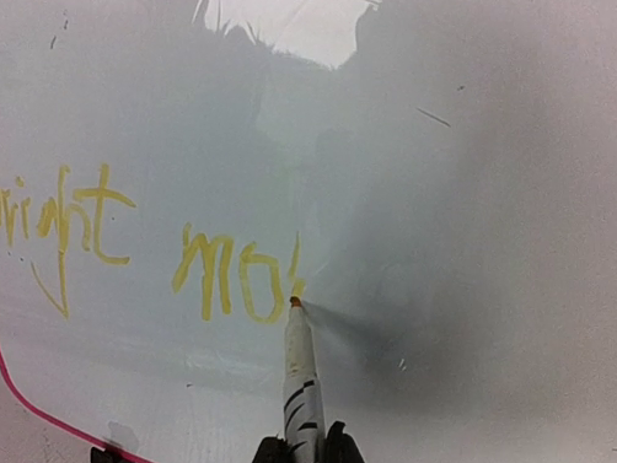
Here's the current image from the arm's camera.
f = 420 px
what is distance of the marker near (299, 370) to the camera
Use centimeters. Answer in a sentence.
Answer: Measured from the camera, the marker near (299, 370) is 11.2 cm away.
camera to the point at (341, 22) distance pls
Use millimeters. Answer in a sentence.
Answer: Seen from the camera, the point at (341, 22) lies at a depth of 103 mm.
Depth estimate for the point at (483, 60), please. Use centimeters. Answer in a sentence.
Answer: The distance from the camera to the point at (483, 60) is 10.0 cm.
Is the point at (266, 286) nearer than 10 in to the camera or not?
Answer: yes
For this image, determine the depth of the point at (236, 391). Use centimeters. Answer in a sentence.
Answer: The range from the camera to the point at (236, 391) is 16.8 cm.
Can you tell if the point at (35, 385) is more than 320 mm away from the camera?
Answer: no
